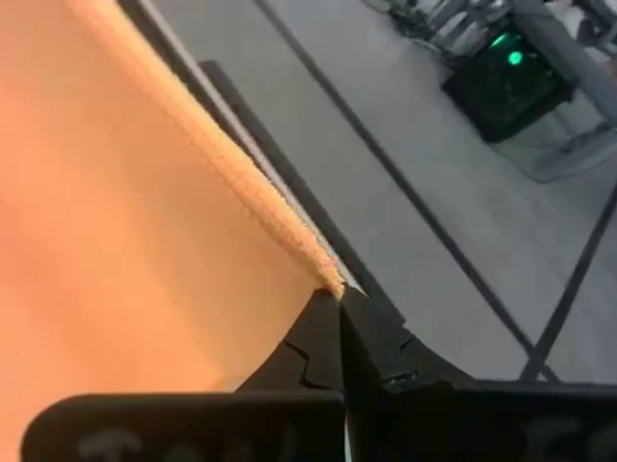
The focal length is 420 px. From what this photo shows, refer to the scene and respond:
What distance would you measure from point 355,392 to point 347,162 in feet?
5.652

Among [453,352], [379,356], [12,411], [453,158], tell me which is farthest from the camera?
[453,158]

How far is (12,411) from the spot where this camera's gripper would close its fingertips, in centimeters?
18.0

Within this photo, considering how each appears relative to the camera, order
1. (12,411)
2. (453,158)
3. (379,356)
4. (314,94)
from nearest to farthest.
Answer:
(379,356), (12,411), (314,94), (453,158)

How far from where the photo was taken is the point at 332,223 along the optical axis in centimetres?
156.3

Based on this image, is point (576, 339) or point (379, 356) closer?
point (379, 356)

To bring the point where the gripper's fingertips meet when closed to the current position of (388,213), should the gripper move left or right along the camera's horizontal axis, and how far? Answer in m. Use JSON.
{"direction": "right", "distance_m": 0.326}

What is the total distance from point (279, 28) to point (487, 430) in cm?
215.1

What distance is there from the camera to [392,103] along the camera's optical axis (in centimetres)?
215.6

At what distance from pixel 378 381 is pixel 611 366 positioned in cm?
252.8

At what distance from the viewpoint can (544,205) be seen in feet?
8.118

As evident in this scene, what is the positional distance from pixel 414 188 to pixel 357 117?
41.8cm

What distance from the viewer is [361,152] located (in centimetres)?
184.9

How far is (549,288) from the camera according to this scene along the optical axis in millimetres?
2114

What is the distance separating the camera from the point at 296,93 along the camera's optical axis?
5.909 ft

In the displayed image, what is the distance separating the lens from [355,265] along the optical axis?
1.527 metres

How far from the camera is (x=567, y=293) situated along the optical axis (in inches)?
85.21

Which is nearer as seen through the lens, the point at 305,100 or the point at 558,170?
the point at 305,100

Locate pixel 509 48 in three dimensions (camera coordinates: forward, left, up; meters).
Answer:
(2.249, -1.061, 0.969)

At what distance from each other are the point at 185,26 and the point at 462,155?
1.511 metres

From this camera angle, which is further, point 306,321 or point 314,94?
point 314,94

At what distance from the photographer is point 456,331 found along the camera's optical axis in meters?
1.643

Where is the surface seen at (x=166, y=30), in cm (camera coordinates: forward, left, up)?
(32.8, 11.4, 16.1)

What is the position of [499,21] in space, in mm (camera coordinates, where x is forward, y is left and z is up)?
(2523, -1131, 1249)

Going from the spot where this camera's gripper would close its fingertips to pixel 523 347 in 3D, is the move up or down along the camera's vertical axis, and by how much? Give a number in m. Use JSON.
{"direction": "down", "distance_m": 0.476}

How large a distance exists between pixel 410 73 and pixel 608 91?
1008 millimetres

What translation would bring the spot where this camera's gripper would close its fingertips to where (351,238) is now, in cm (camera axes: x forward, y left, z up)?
(147.0, -15.4, -0.8)
